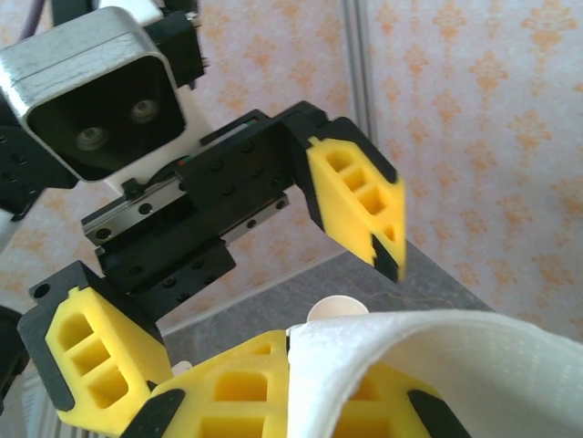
lens-to-spot at column 448, row 122 distance (cm) ... 56.6
sensor-to-spot at column 88, row 203 distance (cm) ... 62.9
lens-to-spot at column 223, row 284 distance (cm) ... 84.7
the spot at column 218, row 159 range from camera (cm) ... 15.2
larger camera distance the spot at column 227, row 159 or the spot at column 148, row 62 ... spot at column 227, row 159
distance camera to the spot at column 247, row 172 (cm) ... 16.5
